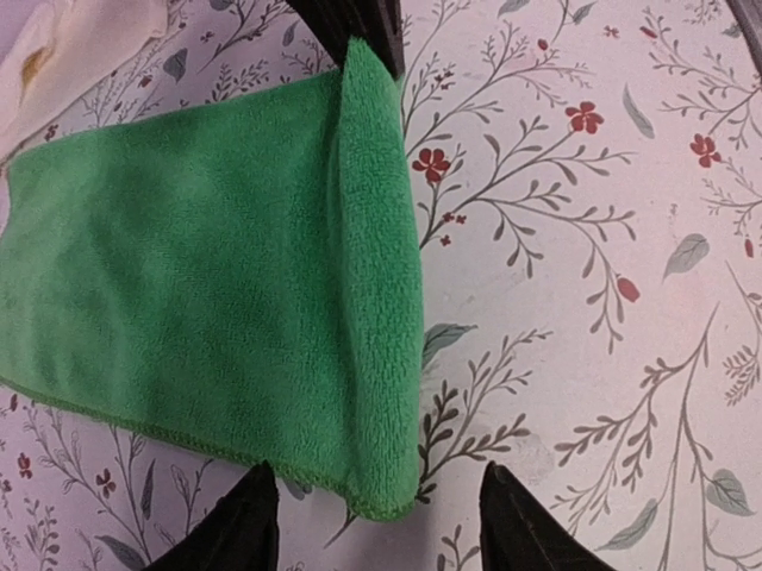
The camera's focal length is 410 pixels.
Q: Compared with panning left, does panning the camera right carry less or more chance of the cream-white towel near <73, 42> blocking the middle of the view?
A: Less
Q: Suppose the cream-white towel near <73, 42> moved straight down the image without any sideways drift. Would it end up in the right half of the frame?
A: No
